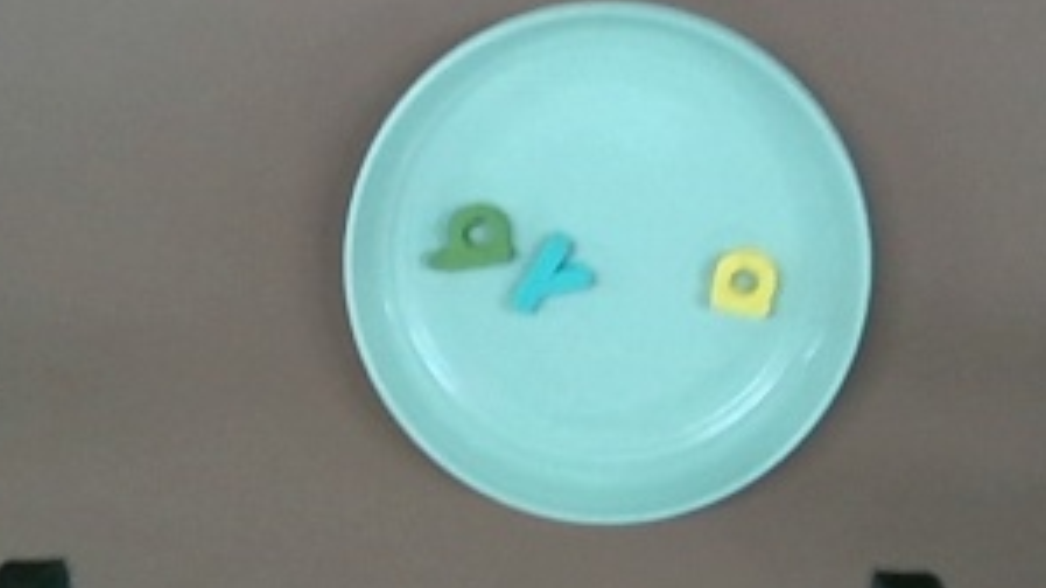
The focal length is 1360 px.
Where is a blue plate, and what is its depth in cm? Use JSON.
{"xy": [627, 138], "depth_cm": 52.7}
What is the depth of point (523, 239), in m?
0.53
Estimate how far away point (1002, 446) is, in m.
0.54
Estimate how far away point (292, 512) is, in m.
0.55
